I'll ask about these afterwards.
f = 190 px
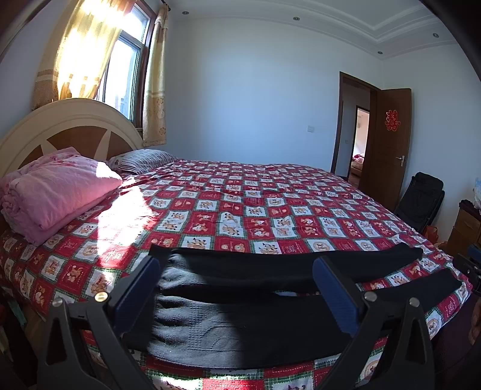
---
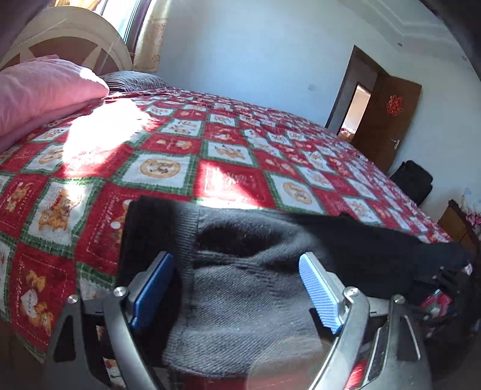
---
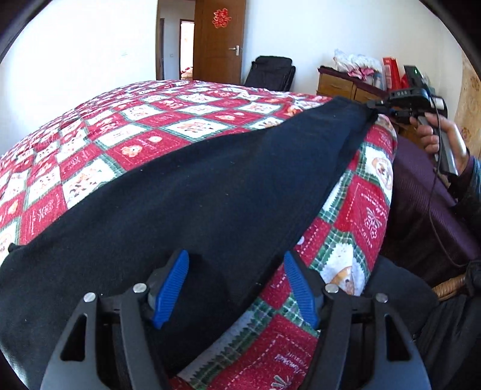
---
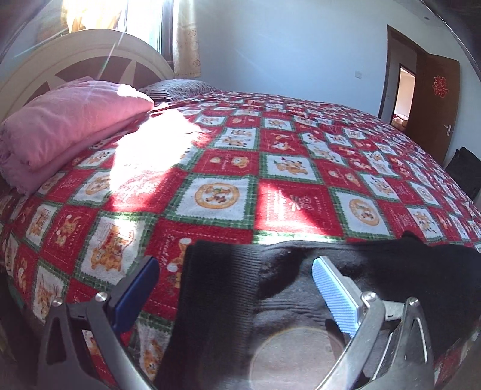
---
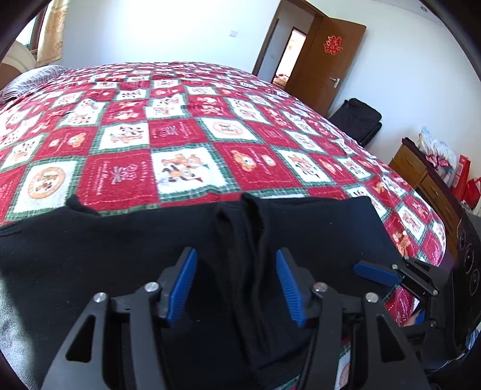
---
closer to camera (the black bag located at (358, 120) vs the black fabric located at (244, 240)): black fabric
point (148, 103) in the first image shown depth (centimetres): 155.1
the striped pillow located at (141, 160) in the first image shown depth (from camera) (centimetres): 117.1
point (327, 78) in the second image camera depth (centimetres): 185.6
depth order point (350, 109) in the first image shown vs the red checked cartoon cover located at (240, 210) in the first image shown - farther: point (350, 109) in the first image shown
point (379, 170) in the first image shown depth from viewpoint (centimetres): 222.5
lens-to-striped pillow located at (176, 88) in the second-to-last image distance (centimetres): 90.4
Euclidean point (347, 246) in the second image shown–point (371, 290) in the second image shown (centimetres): 5.9
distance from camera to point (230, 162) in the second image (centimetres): 27.5
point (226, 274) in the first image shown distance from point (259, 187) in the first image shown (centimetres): 68.3
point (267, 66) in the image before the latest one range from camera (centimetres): 169.5
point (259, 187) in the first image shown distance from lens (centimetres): 99.0
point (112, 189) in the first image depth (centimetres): 72.0
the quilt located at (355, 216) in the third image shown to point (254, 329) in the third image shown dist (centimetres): 14.2
